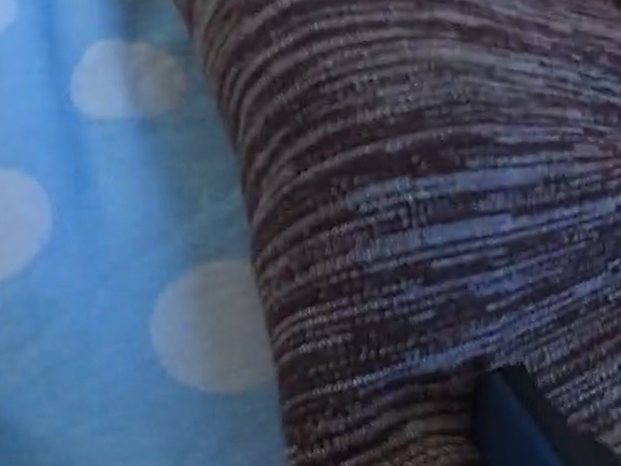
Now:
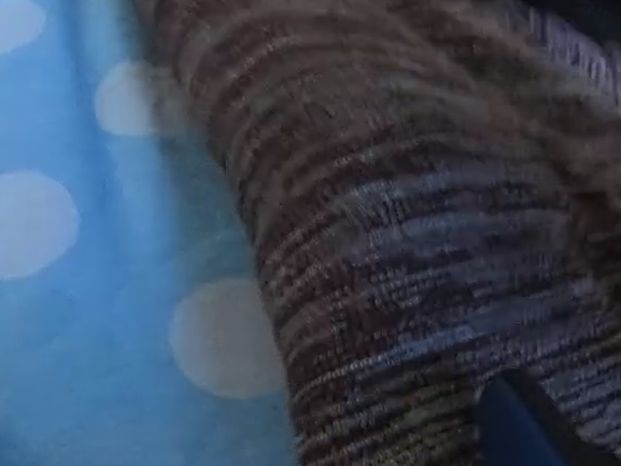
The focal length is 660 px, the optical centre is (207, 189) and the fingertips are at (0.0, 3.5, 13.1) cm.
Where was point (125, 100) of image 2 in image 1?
[102, 81]
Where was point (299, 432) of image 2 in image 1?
[291, 443]
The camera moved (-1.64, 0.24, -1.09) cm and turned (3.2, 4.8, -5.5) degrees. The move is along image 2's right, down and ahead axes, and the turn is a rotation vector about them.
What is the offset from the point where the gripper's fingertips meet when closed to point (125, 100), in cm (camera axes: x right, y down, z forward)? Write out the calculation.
Match in image 1: (102, 81)
Lens distortion: small
With the camera's turn undone = (102, 81) rotated by (-3.2, -4.8, 5.5) degrees = (55, 105)
Shift in x = 55 − 125 = -70 px
Pixels from centre = 55 − 207 = -152 px
Depth = (focal length × move right − pixels from centre × move ahead) ÷ shift = (660 × (-1.64) − (-152) × (-1.09)) ÷ (-70) = (-1082.4 − 165.68) ÷ (-70) = -1248.08 ÷ (-70) = 17.8 cm
Right of the camera = (x − centre x) × depth ÷ focal length = (125 − 207) × 17.8 ÷ 660 = -2.2 cm
Down from the camera = (y − centre y) × depth ÷ focal length = (100 − 189) × 17.8 ÷ 660 = -2.4 cm
From the fingertips = (right, down, depth) − fingertips = (-2.2, -2.4, 17.8) − (0.0, 3.5, 13.1) = (-2.2, -5.9, 4.7) cm
Between the fingers? no
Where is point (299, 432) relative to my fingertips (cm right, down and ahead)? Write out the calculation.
Match in image 1: (291, 443)
Lens distortion: significant, but it mostly cancels in the depth
With the camera's turn undone = (291, 443) rotated by (-3.2, -4.8, 5.5) degrees = (210, 489)
Shift in x = 210 − 299 = -89 px
Pixels from centre = 210 − 207 = 3 px
Depth = (focal length × move right − pixels from centre × move ahead) ÷ shift = (660 × (-1.64) − 3 × (-1.09)) ÷ (-89) = (-1082.4 − (-3.27)) ÷ (-89) = -1079.13 ÷ (-89) = 12.1 cm
Right of the camera ≈ 1.8 cm
Down from the camera ≈ 4.7 cm
From the fingertips = (right, down, depth) − fingertips = (1.8, 4.7, 12.1) − (0.0, 3.5, 13.1) = (1.8, 1.2, -1.0) cm
Between the fingers? yes
